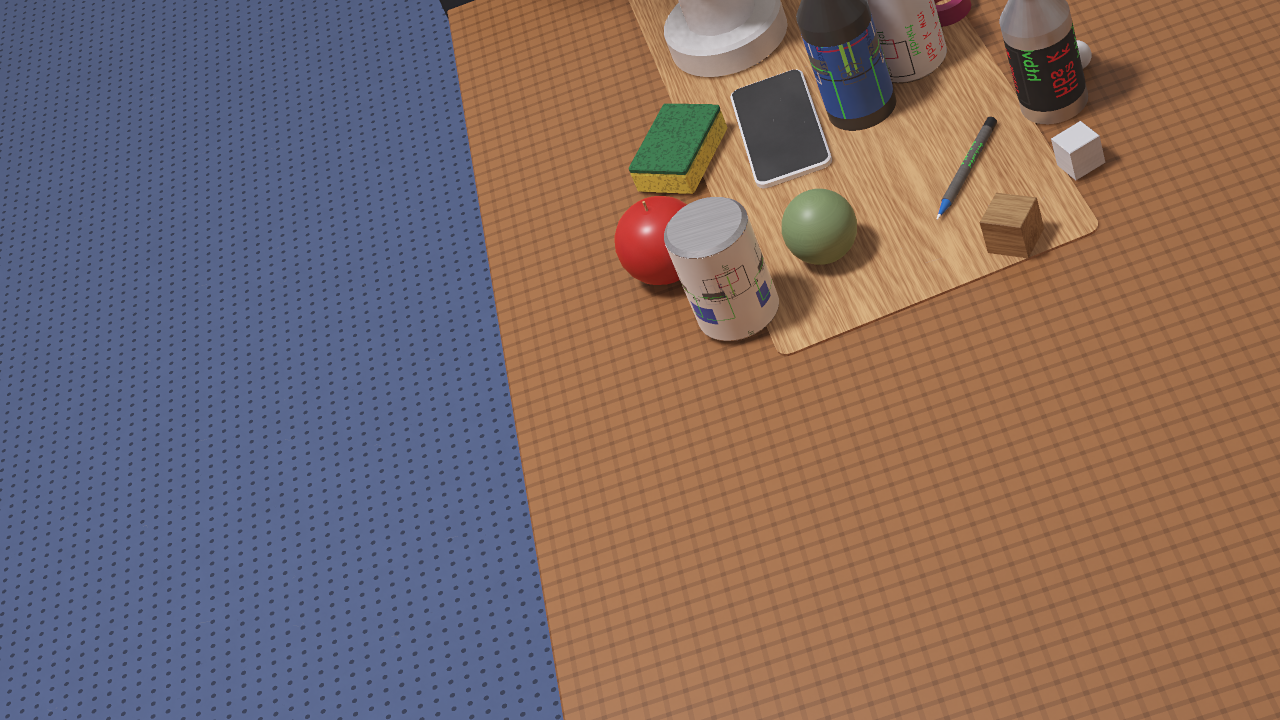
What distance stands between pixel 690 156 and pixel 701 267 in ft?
0.78

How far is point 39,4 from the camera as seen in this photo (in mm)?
4496

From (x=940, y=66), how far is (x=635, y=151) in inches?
12.02

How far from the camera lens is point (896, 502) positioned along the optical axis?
1682 mm

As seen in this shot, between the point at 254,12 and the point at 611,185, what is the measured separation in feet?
7.59

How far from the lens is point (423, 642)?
292.0 centimetres

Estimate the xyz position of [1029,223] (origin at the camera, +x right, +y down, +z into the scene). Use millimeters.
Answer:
(329, -115, 1809)

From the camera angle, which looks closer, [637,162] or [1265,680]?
[1265,680]

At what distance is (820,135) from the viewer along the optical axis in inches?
78.92

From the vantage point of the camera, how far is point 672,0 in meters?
2.25

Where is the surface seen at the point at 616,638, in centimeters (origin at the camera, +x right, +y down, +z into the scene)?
(-1.8, 21.8, 167.6)

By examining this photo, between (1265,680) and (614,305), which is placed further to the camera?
(614,305)

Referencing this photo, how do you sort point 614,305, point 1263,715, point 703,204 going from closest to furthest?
point 1263,715 → point 703,204 → point 614,305

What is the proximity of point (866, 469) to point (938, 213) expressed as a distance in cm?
28.5

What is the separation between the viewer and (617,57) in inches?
87.03

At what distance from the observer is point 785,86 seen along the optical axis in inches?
81.58

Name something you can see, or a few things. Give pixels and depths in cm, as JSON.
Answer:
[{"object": "can", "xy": [721, 268], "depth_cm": 179.7}, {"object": "sponge", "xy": [678, 148], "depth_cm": 202.0}]

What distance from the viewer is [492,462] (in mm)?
3120
